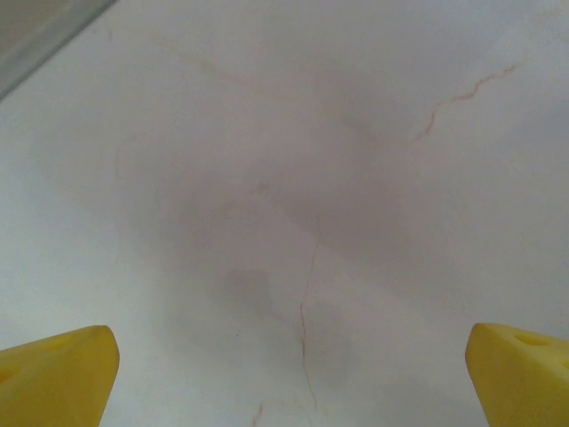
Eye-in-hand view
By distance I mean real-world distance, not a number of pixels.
Now find how far the spot at (226, 253) is from the spot at (358, 161). Use a full sentence.
The distance from the spot at (358, 161) to the spot at (226, 253) is 8.7 cm.
For this photo, is the spot at (274, 398) or the spot at (358, 161) closer to the camera? Use a full sentence.
Comparing the spot at (274, 398) with the spot at (358, 161), the nearer to the camera is the spot at (274, 398).
Estimate how far from the lens the spot at (108, 27) is. Use a full sentence.
In camera coordinates, the spot at (108, 27) has a depth of 19.4 cm.
whats closer to the camera the spot at (25, 381) or the spot at (377, 229)
Use a full sentence.
The spot at (25, 381) and the spot at (377, 229) differ in depth, and the closer of them is the spot at (25, 381).
closer to camera: the spot at (226, 253) or the spot at (520, 378)? Use a full sentence.
Looking at the spot at (226, 253) and the spot at (520, 378), what sits nearer the lens is the spot at (520, 378).
Find the real distance, not the image one, between the spot at (108, 27) and the spot at (520, 378). Use a full sentence.
The vector from the spot at (108, 27) to the spot at (520, 378) has a length of 23.7 cm.
